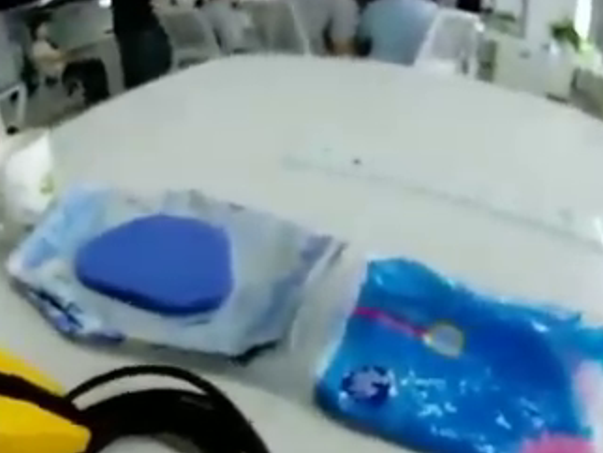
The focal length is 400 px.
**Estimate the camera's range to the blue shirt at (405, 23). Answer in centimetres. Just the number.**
173.0

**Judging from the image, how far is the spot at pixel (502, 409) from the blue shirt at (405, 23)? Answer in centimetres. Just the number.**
197.4

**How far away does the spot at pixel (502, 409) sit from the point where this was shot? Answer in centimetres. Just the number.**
14.1

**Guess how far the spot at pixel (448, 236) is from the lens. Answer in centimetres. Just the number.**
26.8

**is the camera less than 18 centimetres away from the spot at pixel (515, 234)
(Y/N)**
N.

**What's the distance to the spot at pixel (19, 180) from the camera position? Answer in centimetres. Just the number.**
23.3

